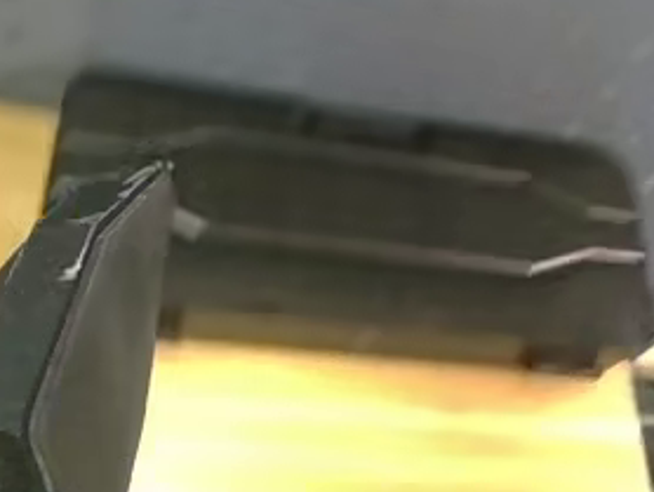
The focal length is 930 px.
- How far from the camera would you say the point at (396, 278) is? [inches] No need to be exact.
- 11 inches
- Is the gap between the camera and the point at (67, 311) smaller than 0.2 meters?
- yes
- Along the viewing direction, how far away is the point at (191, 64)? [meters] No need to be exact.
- 0.28 meters
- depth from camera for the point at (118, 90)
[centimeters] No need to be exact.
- 28 centimeters
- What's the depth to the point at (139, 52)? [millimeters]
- 270 millimeters
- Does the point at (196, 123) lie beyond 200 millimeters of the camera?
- yes
